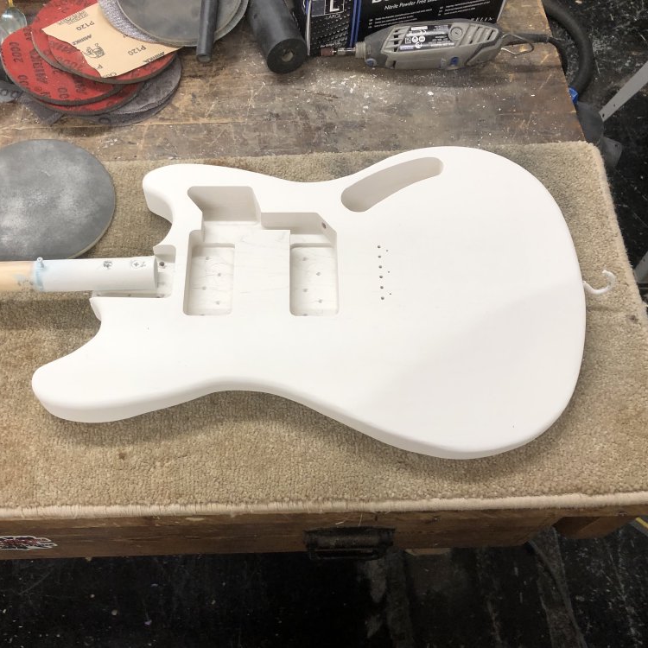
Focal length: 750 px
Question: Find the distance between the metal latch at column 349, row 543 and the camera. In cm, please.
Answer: 67.4 centimetres.

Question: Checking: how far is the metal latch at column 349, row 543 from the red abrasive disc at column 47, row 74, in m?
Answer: 0.556 metres.

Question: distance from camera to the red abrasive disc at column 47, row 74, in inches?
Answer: 30.6 inches.

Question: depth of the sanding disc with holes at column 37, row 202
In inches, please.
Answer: 28.1 inches.

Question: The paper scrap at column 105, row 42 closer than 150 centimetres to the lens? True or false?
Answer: True.

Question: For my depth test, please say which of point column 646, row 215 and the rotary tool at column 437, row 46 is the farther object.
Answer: Point column 646, row 215.

